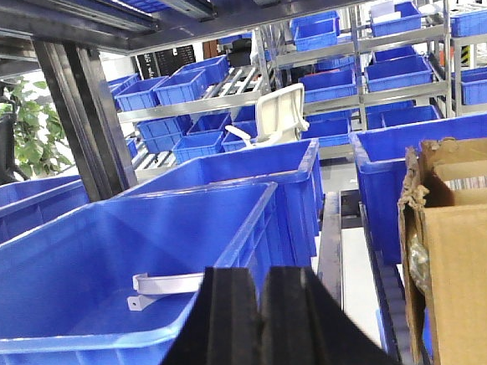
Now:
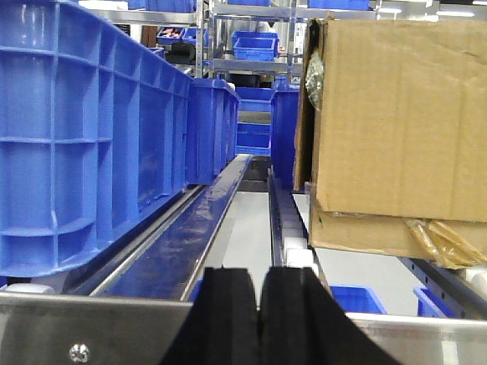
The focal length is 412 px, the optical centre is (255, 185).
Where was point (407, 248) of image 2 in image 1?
out of view
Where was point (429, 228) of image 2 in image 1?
out of view
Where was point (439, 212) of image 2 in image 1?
out of view
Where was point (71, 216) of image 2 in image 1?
out of view
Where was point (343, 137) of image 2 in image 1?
[463, 326]
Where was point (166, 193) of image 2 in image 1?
hidden
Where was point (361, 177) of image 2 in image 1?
out of view
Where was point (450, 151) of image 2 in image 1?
out of view
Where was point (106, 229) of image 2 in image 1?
out of view
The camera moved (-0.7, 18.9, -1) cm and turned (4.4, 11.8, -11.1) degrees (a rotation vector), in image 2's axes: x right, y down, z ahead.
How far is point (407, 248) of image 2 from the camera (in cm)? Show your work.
Same point in image 1: out of view, so can't triangulate
Depth ≈ 34.7 cm
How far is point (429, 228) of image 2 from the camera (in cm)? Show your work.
Same point in image 1: out of view, so can't triangulate
Depth ≈ 33.9 cm
